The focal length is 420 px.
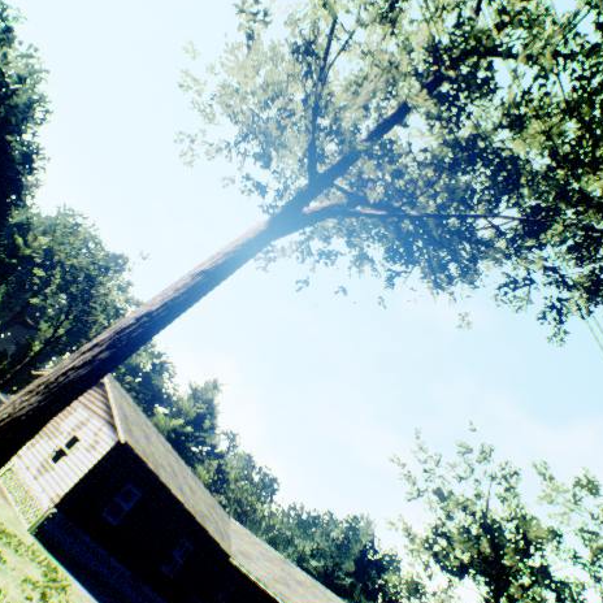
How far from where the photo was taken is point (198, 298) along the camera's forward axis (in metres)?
7.58

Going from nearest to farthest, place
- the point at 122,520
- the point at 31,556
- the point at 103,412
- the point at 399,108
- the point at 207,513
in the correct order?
the point at 399,108 < the point at 31,556 < the point at 122,520 < the point at 103,412 < the point at 207,513

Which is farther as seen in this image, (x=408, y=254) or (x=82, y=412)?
(x=82, y=412)

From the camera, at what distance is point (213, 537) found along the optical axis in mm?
21463

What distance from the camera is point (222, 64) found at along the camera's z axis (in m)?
17.1

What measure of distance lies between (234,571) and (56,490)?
12460 mm

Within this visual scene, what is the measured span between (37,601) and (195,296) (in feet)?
31.8

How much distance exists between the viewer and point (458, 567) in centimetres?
3435

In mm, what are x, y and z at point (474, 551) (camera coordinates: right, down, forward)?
(12040, 17442, 31127)

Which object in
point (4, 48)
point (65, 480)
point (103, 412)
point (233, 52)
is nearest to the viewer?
point (233, 52)

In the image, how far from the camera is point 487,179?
1292cm

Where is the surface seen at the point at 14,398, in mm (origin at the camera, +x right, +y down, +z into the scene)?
(-4084, 1357, 5743)

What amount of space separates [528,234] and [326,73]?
29.9 feet

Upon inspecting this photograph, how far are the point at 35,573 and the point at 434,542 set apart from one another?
30.3 metres

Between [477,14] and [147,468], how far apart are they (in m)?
19.7

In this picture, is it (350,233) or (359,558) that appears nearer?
(350,233)

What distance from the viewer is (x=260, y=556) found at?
81.9 ft

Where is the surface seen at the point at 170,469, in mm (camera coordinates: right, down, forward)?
(-6882, 8673, 21778)

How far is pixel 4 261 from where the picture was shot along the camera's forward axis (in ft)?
233

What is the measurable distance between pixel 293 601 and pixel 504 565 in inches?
681

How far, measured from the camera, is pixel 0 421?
549 centimetres

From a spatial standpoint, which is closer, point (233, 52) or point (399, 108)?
point (233, 52)

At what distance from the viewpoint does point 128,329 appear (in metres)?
6.69
